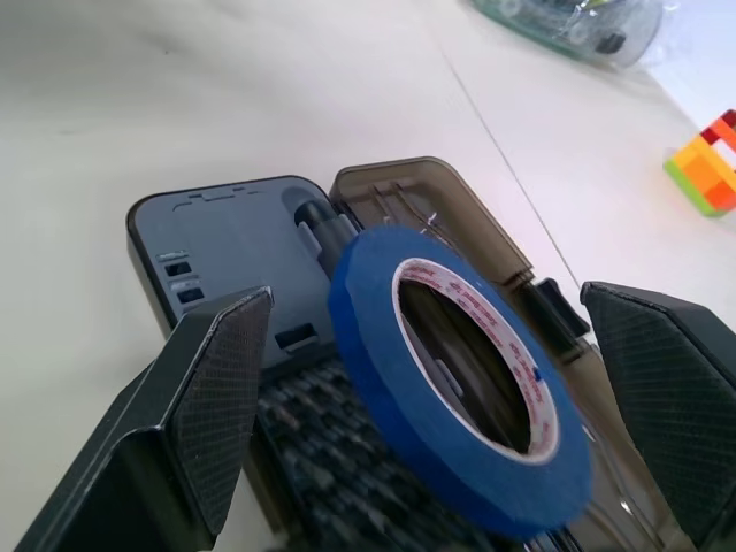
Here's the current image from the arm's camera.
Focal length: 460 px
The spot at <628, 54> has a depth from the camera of 0.571 metres.
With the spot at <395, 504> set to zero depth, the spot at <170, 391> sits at -0.064 metres.
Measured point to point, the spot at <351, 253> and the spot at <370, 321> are 0.029 metres apart.
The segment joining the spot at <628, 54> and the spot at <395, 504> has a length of 0.654 metres.
